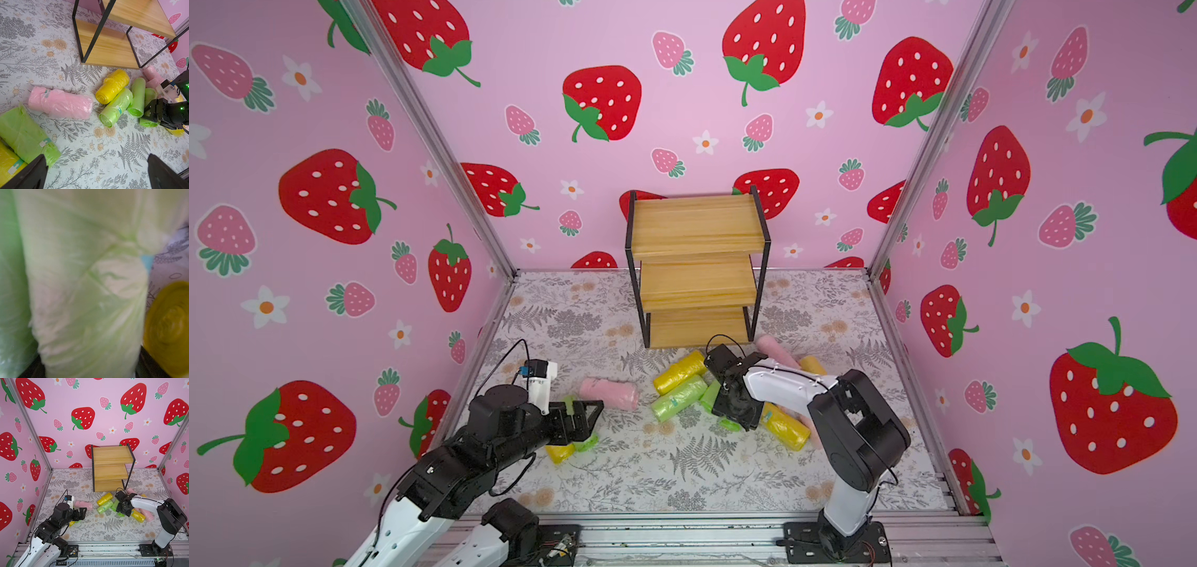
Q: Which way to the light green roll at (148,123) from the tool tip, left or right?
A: right
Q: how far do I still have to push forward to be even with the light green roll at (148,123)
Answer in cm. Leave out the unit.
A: 23.0
